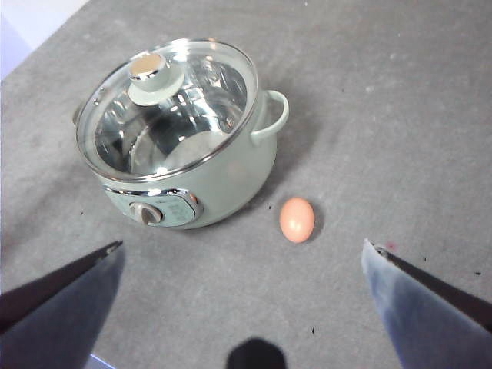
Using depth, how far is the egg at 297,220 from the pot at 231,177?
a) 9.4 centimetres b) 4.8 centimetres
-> a
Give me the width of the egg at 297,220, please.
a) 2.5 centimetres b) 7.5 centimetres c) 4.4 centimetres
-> c
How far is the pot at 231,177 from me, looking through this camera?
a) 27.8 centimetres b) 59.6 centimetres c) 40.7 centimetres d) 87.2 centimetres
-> c
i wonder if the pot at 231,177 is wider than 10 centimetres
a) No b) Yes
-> b
